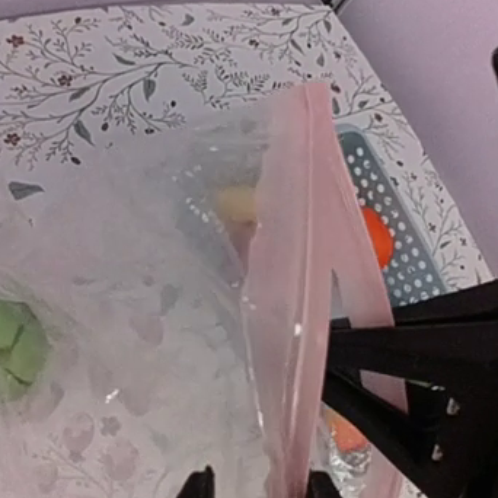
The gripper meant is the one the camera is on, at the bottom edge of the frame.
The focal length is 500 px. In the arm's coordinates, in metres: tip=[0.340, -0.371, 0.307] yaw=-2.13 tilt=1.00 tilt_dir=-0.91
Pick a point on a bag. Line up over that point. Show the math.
Bag: pixel (66, 370)
Where the gripper would land: (78, 466)
Offset right in the picture ≈ -0.015 m
Offset up in the picture ≈ 0.066 m
Picture right, in the arm's axes = (cos(yaw), sin(yaw)) = (cos(-2.13), sin(-2.13)) = (-0.531, -0.848)
Picture up, in the arm's axes = (-sin(yaw), cos(yaw)) = (0.848, -0.531)
Move = offset right × picture right + offset up × picture up = -0.015 × (-0.531, -0.848) + 0.066 × (0.848, -0.531) = (0.064, -0.022) m
Target = tip + move = (0.340, -0.371) + (0.064, -0.022) = (0.404, -0.393) m
Distance to move = √(0.064² + (-0.022)²) = 0.068 m
Lined up before moving (within 0.02 m)? 0.068 ≥ 0.02, so no
